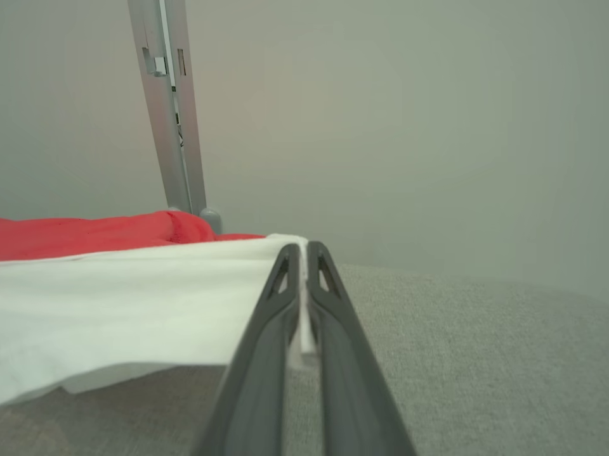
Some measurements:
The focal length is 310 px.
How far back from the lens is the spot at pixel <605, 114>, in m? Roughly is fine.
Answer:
Along the camera's viewing axis, the spot at pixel <605, 114> is 0.44 metres out.
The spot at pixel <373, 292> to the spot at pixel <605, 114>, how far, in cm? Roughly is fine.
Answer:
The actual distance between the spot at pixel <373, 292> and the spot at pixel <605, 114> is close to 47 centimetres.
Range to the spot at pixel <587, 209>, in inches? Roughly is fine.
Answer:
From the viewpoint of this photo, the spot at pixel <587, 209> is 21 inches away.
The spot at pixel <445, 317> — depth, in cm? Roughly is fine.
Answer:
In this image, the depth of the spot at pixel <445, 317> is roughly 25 centimetres.
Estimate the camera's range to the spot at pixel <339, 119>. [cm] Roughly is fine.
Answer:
The spot at pixel <339, 119> appears at a camera distance of 47 centimetres.
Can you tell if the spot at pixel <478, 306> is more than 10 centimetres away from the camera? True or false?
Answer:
True.
